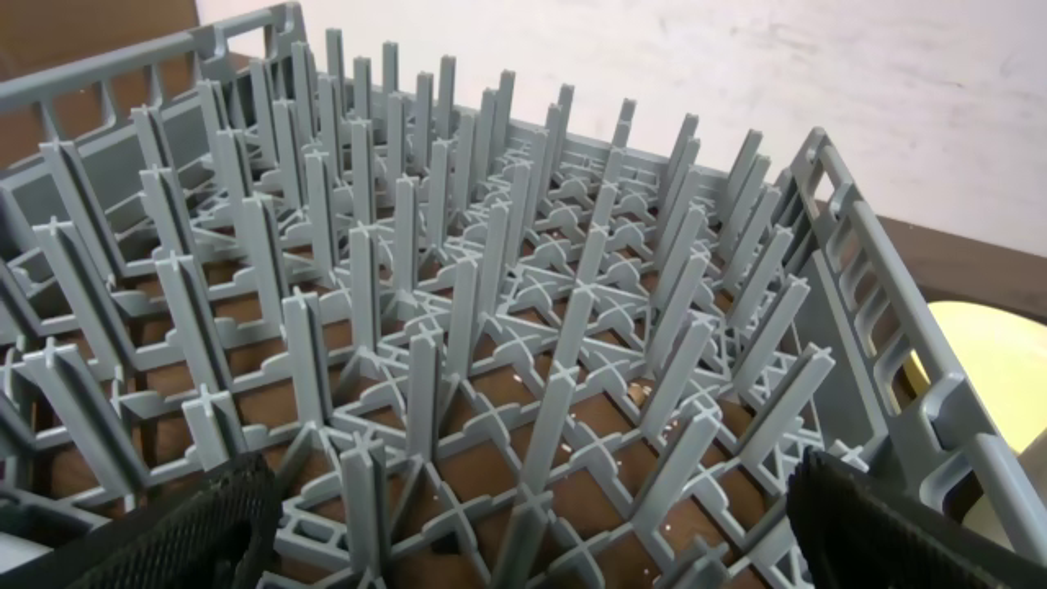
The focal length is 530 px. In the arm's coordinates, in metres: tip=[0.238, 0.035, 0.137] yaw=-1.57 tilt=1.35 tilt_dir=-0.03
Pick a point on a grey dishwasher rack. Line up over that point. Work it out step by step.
Grey dishwasher rack: at (489, 328)
Going straight down, the gripper lands: below the picture
Error right in the picture ≈ -0.001 m
Error up in the picture ≈ 0.190 m
Picture right, in the arm's axes = (cos(yaw), sin(yaw)) = (cos(-1.57), sin(-1.57)) = (0.001, -1.000)
Picture up, in the arm's axes = (-sin(yaw), cos(yaw)) = (1.000, 0.001)
Move = error right * picture right + error up * picture up = -0.001 * (0.001, -1.000) + 0.190 * (1.000, 0.001) = (0.190, 0.001) m
New position = tip + move = (0.238, 0.035) + (0.190, 0.001) = (0.428, 0.036) m
Length of the move = sqrt(0.190^2 + 0.001^2) = 0.190 m
Already lined up (within 0.02 m)? 0.190 >= 0.02, so no
